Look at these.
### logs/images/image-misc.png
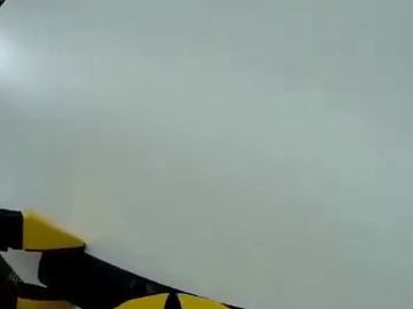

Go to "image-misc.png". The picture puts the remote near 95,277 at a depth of 12.7 cm.
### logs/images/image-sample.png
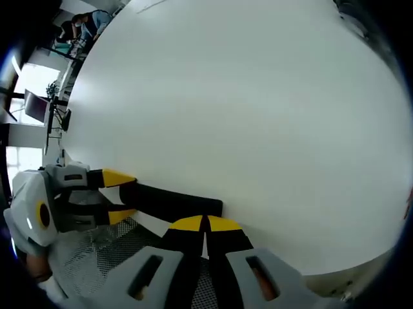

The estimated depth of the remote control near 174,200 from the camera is 13.3 cm.
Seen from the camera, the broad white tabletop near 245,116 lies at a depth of 12.4 cm.
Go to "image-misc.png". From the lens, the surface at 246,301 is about 11.3 cm away.
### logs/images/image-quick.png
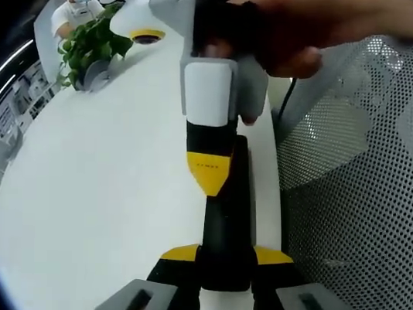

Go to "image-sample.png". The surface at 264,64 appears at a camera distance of 11.6 cm.
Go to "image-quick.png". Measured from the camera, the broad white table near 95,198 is 16.3 cm away.
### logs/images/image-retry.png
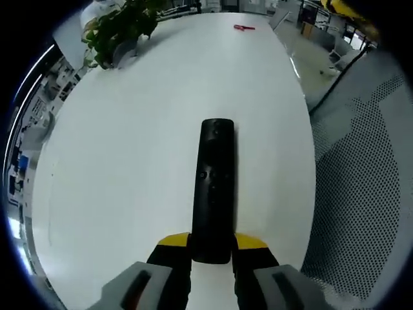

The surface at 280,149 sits 14.4 cm from the camera.
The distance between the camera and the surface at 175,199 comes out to 13.8 cm.
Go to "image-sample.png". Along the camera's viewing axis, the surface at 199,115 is 14.0 cm out.
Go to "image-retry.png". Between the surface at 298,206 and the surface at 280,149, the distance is 6.8 cm.
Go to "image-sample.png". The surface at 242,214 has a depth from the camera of 12.3 cm.
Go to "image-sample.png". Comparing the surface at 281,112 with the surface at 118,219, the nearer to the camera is the surface at 281,112.
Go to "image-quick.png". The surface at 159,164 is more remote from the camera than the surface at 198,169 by 8.0 cm.
